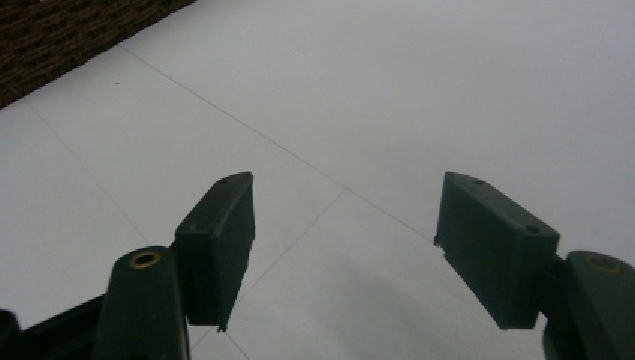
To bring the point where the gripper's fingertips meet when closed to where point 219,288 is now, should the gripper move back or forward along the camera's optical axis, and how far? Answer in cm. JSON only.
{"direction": "back", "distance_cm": 4.1}

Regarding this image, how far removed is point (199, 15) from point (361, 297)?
0.32 m

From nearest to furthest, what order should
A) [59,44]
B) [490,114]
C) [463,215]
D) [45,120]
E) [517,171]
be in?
[463,215] → [517,171] → [490,114] → [45,120] → [59,44]

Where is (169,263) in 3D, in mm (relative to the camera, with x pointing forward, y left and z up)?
(65, 30, -17)

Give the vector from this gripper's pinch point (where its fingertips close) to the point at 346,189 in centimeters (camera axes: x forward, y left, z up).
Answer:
(6.8, -0.8, 0.1)

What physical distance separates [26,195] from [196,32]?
0.20 m

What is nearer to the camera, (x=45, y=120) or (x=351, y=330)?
(x=351, y=330)

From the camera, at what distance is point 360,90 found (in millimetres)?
228

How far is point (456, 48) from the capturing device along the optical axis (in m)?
0.24

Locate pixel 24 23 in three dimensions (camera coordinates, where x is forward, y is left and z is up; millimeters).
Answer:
(261, 235, 125)

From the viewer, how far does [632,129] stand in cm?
17.9

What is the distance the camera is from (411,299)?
14.1 cm

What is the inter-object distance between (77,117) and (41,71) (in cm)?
7.3

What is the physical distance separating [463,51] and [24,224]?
312 mm

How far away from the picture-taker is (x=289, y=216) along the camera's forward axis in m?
0.17

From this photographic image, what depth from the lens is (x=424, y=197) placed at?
0.17 metres

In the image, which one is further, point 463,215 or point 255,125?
point 255,125

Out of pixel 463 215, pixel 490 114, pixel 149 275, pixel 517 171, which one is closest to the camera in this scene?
pixel 149 275

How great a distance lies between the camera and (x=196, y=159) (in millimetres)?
208

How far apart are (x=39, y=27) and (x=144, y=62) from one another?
0.08 meters

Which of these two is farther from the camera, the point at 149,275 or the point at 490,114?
the point at 490,114

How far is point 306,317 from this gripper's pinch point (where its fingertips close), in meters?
0.06

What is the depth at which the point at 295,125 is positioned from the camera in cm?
21.6

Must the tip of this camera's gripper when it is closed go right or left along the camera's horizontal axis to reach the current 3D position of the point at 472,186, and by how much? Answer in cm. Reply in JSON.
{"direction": "right", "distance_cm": 3.3}

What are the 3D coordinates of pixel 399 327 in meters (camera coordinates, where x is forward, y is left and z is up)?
(0.135, -0.034, -0.062)

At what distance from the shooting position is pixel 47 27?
0.888 ft

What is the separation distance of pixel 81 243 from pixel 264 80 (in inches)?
6.31
